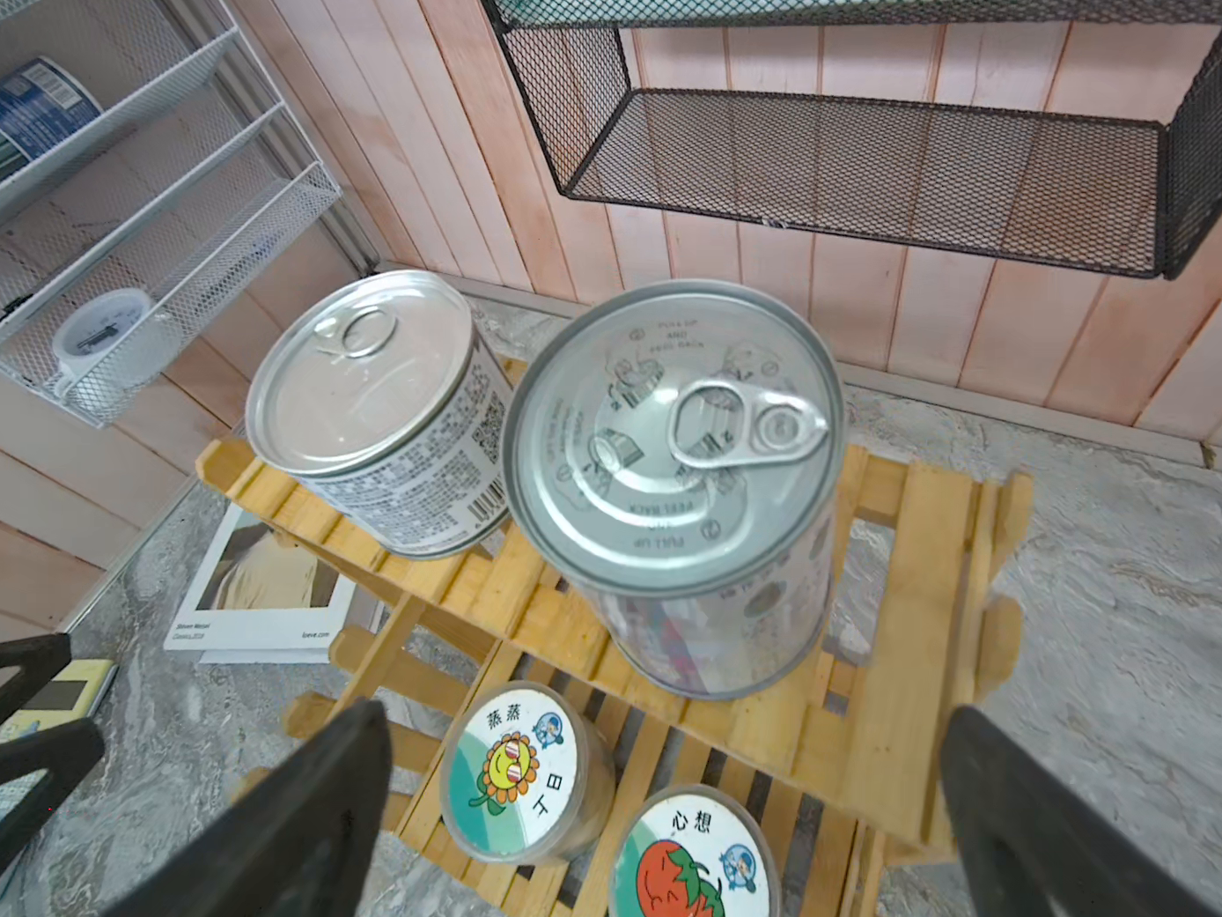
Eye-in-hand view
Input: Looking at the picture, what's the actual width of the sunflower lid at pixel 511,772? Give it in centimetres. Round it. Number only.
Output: 8
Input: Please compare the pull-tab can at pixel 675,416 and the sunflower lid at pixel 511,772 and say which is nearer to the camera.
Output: pull-tab can
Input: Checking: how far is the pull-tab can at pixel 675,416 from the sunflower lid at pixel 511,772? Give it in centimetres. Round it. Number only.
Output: 30
